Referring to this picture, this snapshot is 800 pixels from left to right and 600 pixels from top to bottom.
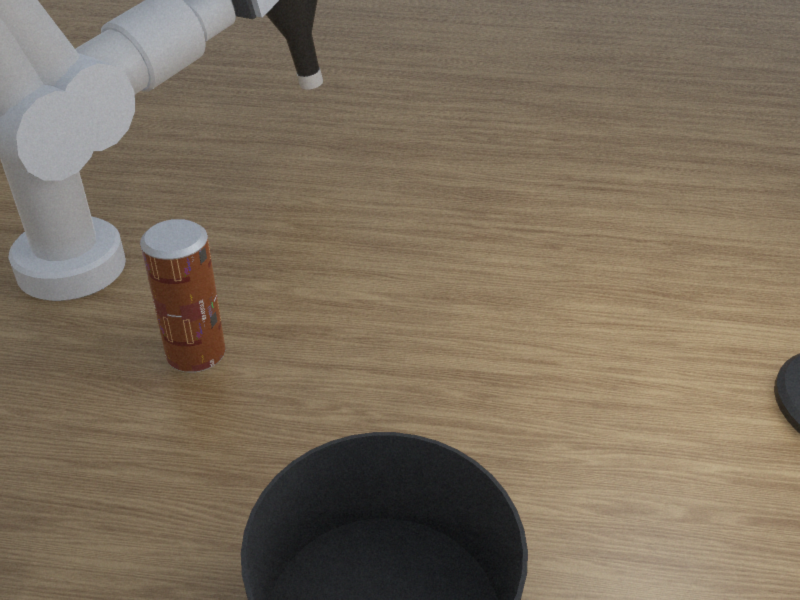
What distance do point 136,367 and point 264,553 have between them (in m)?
0.268

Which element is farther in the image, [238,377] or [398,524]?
[238,377]

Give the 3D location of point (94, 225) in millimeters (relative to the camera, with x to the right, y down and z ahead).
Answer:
(-315, -77, 824)

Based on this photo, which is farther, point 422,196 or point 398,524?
point 422,196

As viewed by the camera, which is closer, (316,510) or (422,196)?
(316,510)

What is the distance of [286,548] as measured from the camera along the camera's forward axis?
0.554 meters

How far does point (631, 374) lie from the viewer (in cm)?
72.4

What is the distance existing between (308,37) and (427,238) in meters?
0.289

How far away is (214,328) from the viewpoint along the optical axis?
2.277ft

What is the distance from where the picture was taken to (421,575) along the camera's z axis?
56.0cm

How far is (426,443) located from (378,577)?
0.105 metres

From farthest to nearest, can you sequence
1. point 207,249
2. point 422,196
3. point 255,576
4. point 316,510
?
1. point 422,196
2. point 207,249
3. point 316,510
4. point 255,576

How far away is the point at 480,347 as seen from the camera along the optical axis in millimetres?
747

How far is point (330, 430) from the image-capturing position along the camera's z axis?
26.18 inches

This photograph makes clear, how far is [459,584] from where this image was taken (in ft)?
1.821

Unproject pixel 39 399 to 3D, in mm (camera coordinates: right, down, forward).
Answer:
(-309, 85, 684)

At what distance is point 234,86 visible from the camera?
1162 millimetres

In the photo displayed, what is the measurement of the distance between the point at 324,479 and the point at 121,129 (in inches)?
16.06

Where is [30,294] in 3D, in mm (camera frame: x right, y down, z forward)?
(-362, -5, 783)

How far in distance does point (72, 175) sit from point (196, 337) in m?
0.206

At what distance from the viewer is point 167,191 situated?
0.941 metres

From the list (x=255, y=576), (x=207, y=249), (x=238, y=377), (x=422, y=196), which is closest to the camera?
(x=255, y=576)

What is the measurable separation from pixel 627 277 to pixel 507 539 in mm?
405
